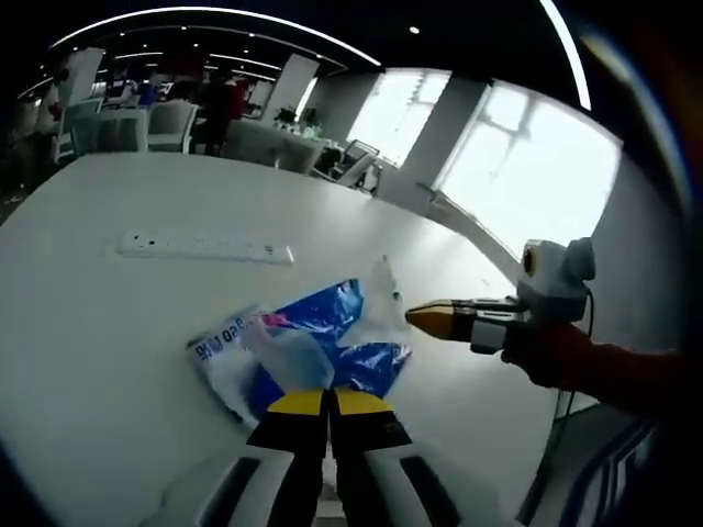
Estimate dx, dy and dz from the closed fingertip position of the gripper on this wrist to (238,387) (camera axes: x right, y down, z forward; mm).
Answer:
(-90, 49, 57)

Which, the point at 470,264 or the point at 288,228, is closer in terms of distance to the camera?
the point at 288,228

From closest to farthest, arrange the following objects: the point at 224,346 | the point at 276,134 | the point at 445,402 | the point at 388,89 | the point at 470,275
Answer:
the point at 224,346 → the point at 445,402 → the point at 470,275 → the point at 276,134 → the point at 388,89

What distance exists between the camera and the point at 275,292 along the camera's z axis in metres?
0.298

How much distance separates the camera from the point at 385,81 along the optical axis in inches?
119.24

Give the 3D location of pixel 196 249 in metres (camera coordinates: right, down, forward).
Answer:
(-0.215, -0.042, 0.296)

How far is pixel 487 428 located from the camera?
0.239m

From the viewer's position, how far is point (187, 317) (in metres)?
0.217

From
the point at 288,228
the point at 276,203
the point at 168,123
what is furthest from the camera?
the point at 168,123

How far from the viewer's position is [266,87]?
3.346m

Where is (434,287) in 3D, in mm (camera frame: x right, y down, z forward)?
(203, 20, 479)

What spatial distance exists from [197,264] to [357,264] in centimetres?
27.3

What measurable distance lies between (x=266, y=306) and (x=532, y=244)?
0.307 m

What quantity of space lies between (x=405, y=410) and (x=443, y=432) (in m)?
0.063

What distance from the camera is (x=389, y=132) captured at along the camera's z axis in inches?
123.10

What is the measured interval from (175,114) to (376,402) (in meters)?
2.473

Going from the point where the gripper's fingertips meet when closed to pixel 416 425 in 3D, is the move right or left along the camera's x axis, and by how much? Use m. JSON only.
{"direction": "right", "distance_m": 0.091}

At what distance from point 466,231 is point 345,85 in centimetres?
413.1

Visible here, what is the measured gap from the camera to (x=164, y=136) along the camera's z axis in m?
1.301

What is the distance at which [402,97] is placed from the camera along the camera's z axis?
109.60 inches

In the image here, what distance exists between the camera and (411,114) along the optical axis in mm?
2706

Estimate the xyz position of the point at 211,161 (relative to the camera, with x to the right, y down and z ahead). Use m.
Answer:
(-0.398, -0.357, 0.571)

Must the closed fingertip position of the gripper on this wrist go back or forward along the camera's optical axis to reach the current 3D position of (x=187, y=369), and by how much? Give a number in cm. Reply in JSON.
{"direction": "forward", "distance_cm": 5.3}

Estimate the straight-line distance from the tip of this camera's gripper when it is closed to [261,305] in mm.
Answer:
175

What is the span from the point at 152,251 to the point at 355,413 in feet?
1.116

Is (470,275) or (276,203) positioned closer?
(276,203)
